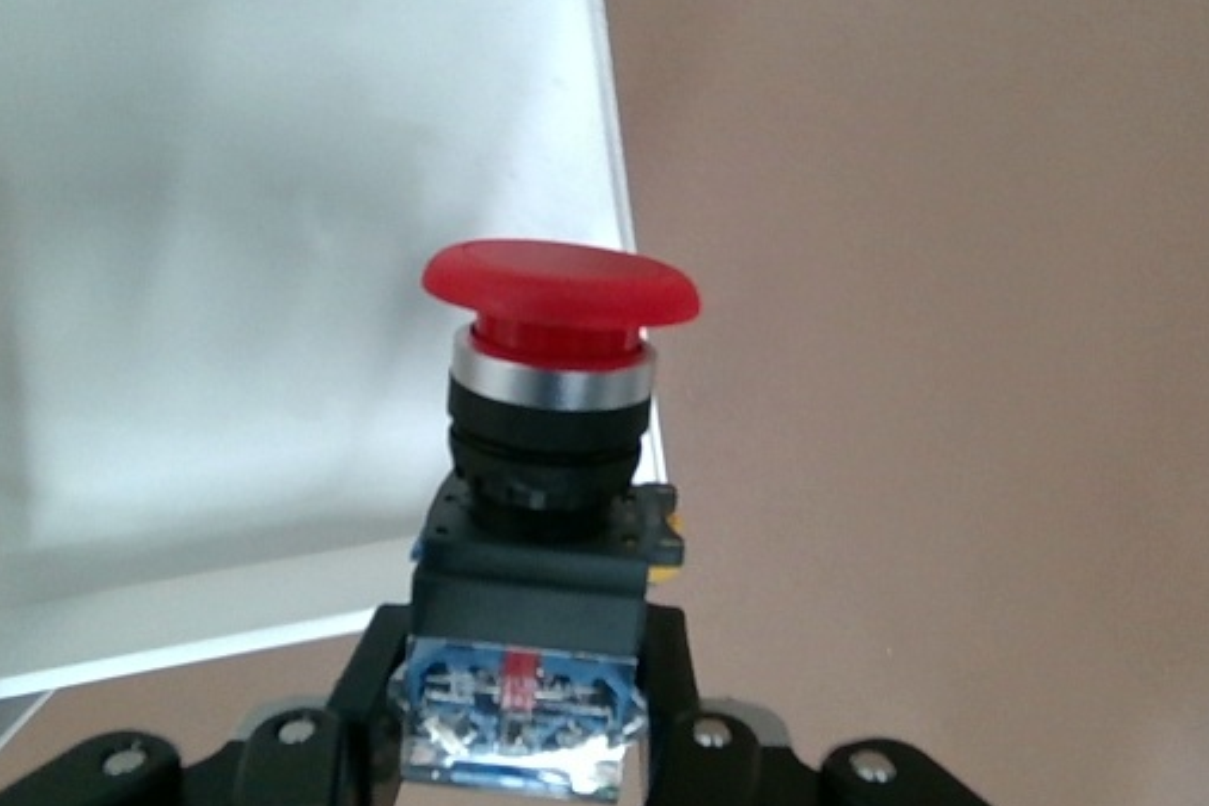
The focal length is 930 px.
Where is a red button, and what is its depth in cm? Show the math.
Position in the image: (559, 306)
Edge pixels: (428, 289), (684, 321)
Size in pixels = sqrt((684 - 428)^2 + (321 - 289)^2) = 258 px
Real size: about 3.6 cm
Depth = focal length * real size / size in pixels = 930 * 3.6 / 258 = 13.0 cm
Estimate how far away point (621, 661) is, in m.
0.128
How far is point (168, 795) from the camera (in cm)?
10.9
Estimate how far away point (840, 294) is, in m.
0.443
